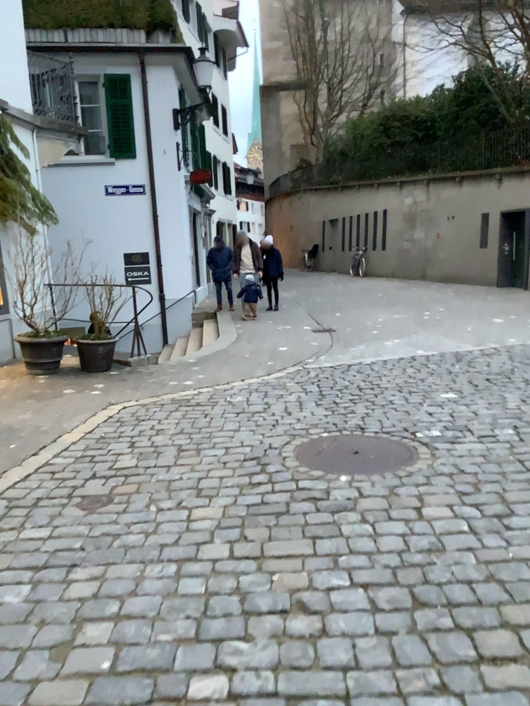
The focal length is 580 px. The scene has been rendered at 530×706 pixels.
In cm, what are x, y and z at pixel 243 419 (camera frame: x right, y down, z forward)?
(-16, 58, 454)

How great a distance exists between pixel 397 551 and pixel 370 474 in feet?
2.79

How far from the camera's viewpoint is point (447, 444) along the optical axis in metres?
3.69

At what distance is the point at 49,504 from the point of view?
3076 millimetres

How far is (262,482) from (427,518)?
941 mm

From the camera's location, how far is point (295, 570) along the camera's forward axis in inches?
91.3

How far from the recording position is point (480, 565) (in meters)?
2.28

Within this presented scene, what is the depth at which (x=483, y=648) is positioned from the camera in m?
1.84

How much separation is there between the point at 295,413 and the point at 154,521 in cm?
197

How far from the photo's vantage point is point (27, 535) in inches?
108

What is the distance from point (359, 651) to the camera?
1849mm

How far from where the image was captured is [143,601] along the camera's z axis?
2166 mm

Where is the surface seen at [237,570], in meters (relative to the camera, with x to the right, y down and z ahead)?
(-0.11, 0.91, 2.34)

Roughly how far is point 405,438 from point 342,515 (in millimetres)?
1234

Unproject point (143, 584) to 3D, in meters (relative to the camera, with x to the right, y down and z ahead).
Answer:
(-0.47, 0.94, 2.28)

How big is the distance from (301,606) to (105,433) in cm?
262

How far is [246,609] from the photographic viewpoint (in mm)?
2088
